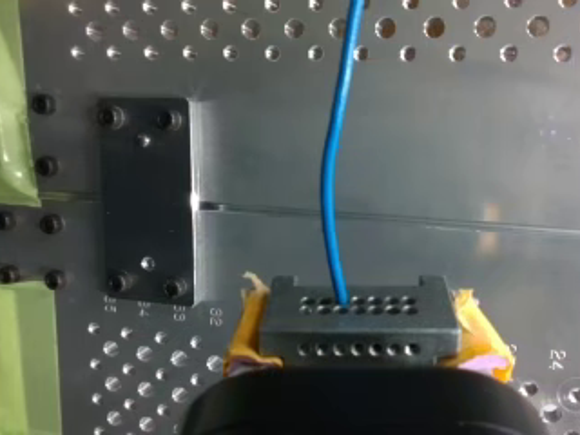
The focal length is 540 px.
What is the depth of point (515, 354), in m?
0.238
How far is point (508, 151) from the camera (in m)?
0.224
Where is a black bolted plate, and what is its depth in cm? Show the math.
Position in the image: (149, 198)
Edges: (143, 99), (148, 300)
Span in the image = √((148 − 143)² + (300 − 99)²) = 201 px
True span ≈ 9.8 cm
Distance = focal length × true span / span in the image = 540 × 9.8 / 201 = 26.3 cm
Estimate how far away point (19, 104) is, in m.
0.275
